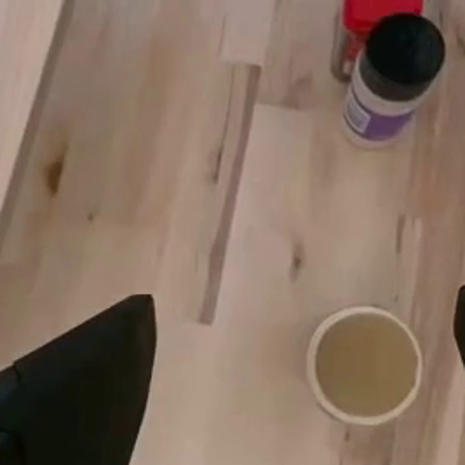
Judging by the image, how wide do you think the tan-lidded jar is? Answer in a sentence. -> To grasp the tan-lidded jar, the gripper must open about 6cm.
